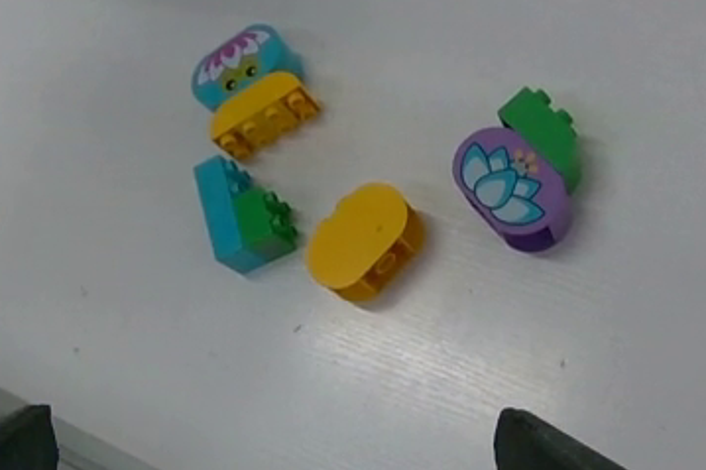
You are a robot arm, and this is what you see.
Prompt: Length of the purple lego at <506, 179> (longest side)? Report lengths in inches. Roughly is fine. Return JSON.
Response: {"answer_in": 3}

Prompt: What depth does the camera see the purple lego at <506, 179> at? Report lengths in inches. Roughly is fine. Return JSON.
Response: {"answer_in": 15}

